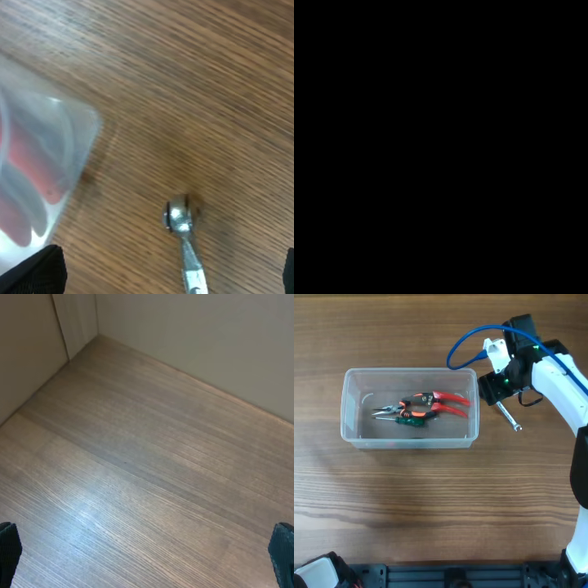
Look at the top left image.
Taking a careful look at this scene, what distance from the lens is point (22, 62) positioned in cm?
16.0

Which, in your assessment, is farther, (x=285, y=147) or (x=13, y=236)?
(x=13, y=236)

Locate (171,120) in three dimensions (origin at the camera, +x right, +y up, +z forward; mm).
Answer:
(13, 13, 148)

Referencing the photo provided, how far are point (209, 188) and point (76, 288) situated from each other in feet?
0.306

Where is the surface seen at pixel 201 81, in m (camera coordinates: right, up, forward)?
(0.027, 0.032, 0.143)

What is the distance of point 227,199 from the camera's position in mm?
146

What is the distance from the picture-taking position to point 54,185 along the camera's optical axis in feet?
0.535

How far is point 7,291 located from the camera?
6.7 cm

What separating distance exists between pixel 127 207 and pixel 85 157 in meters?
0.035

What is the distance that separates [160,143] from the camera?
0.150 metres

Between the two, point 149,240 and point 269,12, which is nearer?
point 269,12

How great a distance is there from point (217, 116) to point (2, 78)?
11.4 cm

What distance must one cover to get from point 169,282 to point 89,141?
0.282ft

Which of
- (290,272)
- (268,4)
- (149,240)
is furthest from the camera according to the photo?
(149,240)

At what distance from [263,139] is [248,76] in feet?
0.102

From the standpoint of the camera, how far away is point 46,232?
16.6cm

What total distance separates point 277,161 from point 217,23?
7.3cm

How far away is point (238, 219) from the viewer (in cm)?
14.6

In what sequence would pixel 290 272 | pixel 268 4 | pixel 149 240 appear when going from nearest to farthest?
1. pixel 290 272
2. pixel 268 4
3. pixel 149 240

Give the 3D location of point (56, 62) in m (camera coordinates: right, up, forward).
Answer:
(-0.046, 0.043, 0.157)

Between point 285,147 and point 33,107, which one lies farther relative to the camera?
point 33,107

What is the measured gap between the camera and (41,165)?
0.163 meters

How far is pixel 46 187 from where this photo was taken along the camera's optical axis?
6.46 inches
